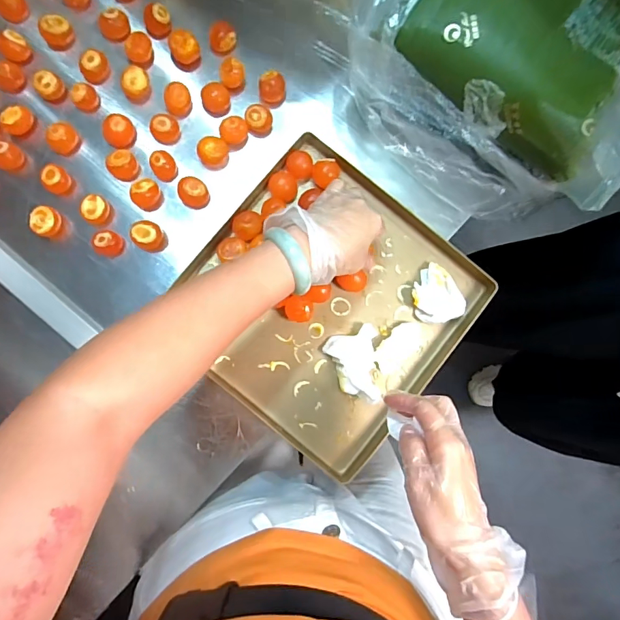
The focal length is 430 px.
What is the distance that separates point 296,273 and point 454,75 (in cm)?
25.5

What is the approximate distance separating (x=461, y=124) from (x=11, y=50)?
49.6 cm

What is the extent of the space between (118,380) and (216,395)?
0.233 metres

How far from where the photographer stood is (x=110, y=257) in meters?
0.486

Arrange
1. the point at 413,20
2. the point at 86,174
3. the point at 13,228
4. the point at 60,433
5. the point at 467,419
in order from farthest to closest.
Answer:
the point at 467,419
the point at 86,174
the point at 13,228
the point at 413,20
the point at 60,433

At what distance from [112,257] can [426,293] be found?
35.6 centimetres

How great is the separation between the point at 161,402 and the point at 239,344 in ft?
0.660

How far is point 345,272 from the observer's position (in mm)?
402

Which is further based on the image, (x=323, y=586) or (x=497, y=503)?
(x=497, y=503)

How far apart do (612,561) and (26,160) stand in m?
1.936

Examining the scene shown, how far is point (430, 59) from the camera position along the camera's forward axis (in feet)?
1.369

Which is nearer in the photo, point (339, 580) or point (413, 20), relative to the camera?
point (339, 580)

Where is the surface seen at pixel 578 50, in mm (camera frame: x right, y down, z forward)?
(242, -234, 389)

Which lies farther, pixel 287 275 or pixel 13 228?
pixel 13 228

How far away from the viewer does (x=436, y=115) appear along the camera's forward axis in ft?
1.422

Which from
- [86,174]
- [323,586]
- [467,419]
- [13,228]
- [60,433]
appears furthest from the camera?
[467,419]

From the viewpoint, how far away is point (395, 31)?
1.351ft

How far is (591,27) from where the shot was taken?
1.292 ft

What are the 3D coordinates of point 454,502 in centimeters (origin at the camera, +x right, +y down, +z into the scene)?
(10.3, 13.7, 31.1)

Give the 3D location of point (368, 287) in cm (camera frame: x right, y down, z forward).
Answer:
(6.7, -2.6, 50.2)

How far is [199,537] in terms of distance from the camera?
0.415 m

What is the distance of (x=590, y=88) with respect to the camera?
38.9 centimetres

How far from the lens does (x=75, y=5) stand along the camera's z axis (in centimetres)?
49.6
